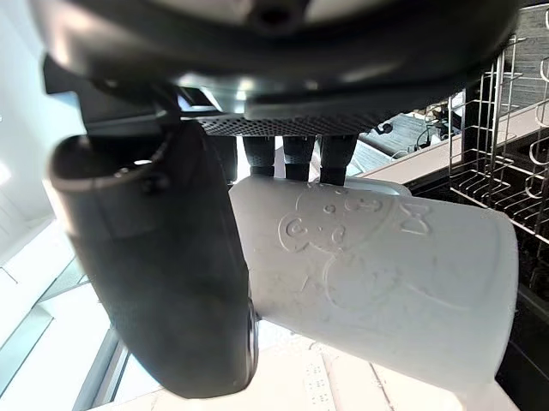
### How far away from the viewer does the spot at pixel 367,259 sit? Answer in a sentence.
It's about 0.080 meters away.

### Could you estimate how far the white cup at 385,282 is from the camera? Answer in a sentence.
The camera is 0.076 meters from the white cup at 385,282.

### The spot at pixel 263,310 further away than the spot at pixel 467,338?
yes

